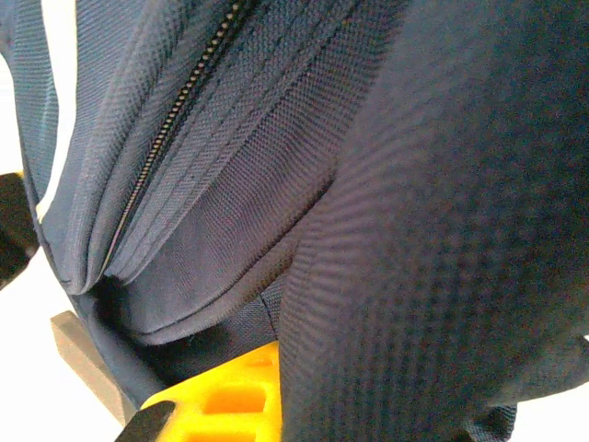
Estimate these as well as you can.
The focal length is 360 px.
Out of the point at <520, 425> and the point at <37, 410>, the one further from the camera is the point at <37, 410>.
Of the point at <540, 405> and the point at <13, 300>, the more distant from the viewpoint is the point at <13, 300>.
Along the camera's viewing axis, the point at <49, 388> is 673 millimeters out.
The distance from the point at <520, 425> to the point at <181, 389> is 147 millimeters.
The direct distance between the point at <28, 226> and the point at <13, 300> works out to 588 millimeters.
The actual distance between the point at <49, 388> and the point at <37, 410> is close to 37 millimeters.
